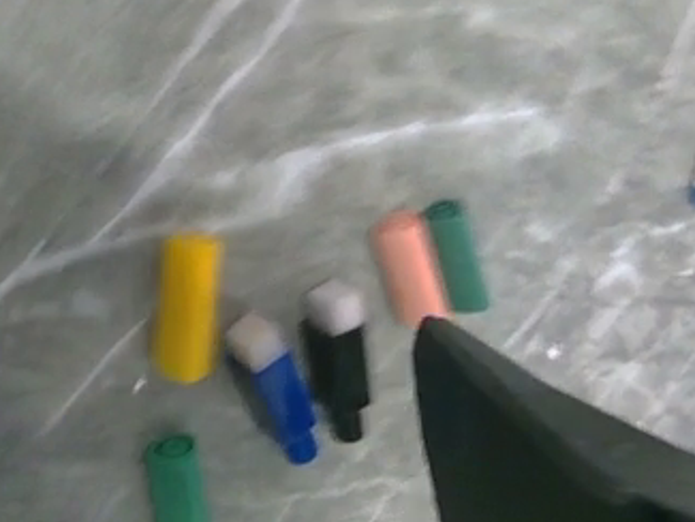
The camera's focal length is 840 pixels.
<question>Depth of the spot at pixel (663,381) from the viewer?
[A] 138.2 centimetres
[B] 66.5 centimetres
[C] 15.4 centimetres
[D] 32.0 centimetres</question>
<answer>D</answer>
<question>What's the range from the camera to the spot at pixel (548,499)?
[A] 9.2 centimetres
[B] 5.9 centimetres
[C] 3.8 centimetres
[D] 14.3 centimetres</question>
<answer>A</answer>
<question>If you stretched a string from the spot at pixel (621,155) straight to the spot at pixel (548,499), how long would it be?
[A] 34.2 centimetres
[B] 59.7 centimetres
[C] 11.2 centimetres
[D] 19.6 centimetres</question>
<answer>D</answer>
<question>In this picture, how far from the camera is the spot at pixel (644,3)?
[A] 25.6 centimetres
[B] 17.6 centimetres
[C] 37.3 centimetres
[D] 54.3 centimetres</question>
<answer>A</answer>
